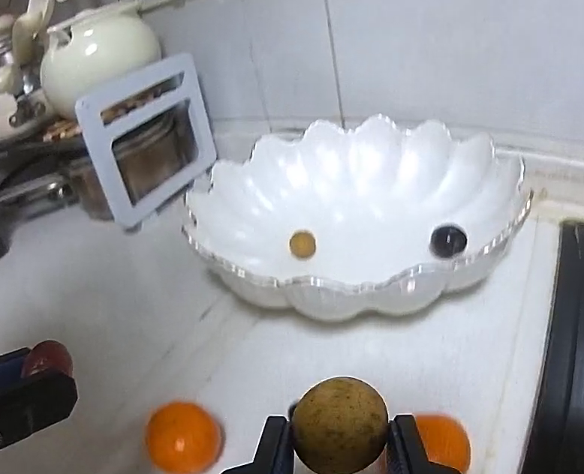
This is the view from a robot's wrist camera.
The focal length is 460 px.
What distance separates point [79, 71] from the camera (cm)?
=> 48 cm
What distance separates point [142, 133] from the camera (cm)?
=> 53 cm
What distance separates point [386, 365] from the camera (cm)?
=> 29 cm
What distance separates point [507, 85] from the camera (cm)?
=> 41 cm
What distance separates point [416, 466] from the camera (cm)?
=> 9 cm
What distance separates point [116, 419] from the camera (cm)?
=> 29 cm
